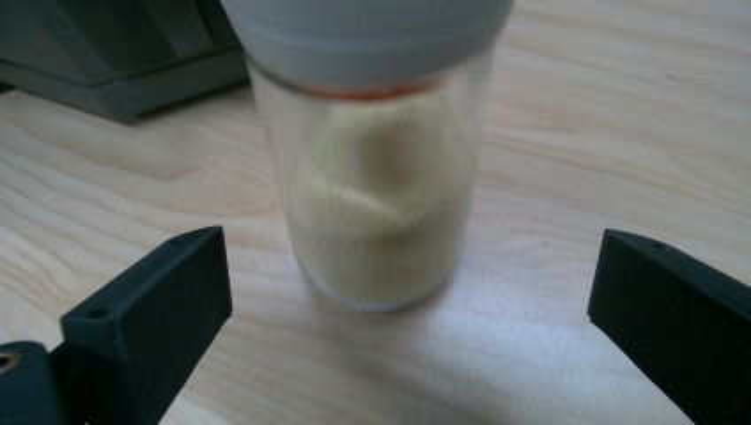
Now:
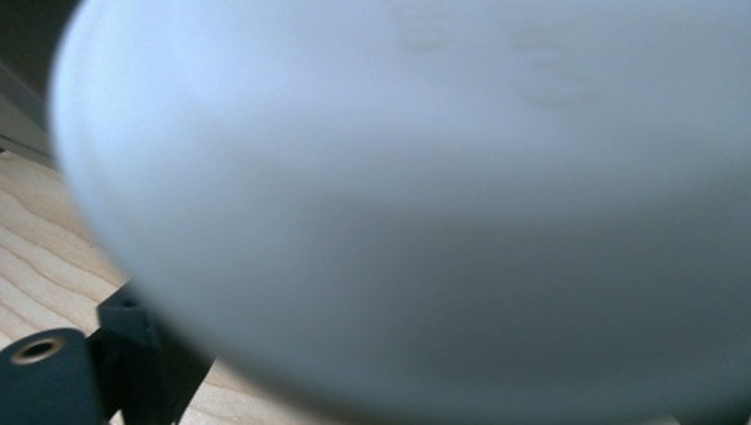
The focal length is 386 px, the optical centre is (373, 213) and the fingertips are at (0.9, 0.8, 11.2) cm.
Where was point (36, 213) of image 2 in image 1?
[42, 140]
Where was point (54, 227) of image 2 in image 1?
[59, 150]
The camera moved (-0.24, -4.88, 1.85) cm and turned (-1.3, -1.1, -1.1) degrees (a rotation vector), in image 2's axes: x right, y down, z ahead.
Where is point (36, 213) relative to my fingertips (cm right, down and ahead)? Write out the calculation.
Same point in image 1: (42, 140)
Lens distortion: small
Without the rotation = (42, 140) rotated by (1.3, 1.1, 1.1) degrees = (55, 126)
Disparity in y = 126 - 213 = -87 px
Pixels from centre = 126 - 213 = -87 px
Depth = (focal length * move down - pixels from centre * move ahead) / disparity = (386 * (-4.88) - (-87) * 1.85) / (-87) = (-1883.68 - (-160.95)) / (-87) = -1722.73 / (-87) = 19.8 cm
Right of the camera ~ -17.5 cm
Down from the camera ~ 0.0 cm
From the fingertips = (right, down, depth) - fingertips = (-17.5, 0.0, 19.8) - (0.9, 0.8, 11.2) = (-18.4, -0.8, 8.6) cm
Between the fingers? no
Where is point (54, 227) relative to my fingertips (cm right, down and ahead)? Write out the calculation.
Same point in image 1: (59, 150)
Lens distortion: small
Without the rotation = (59, 150) rotated by (1.3, 1.1, 1.1) degrees = (71, 136)
Disparity in y = 136 - 227 = -91 px
Pixels from centre = 136 - 213 = -77 px
Depth = (focal length * move down - pixels from centre * move ahead) / disparity = (386 * (-4.88) - (-77) * 1.85) / (-91) = (-1883.68 - (-142.45)) / (-91) = -1741.23 / (-91) = 19.1 cm
Right of the camera ~ -16.0 cm
Down from the camera ~ 0.7 cm
From the fingertips = (right, down, depth) - fingertips = (-16.0, 0.7, 19.1) - (0.9, 0.8, 11.2) = (-16.9, -0.1, 7.9) cm
Between the fingers? no
